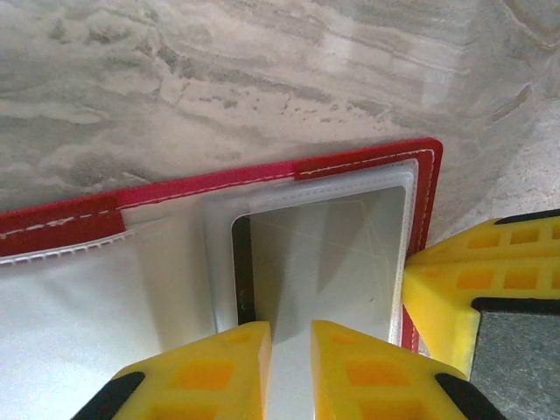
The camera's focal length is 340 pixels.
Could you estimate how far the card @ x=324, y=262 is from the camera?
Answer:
Its depth is about 97 mm.
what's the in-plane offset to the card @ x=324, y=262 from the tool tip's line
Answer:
The offset is 10 mm right and 17 mm up.
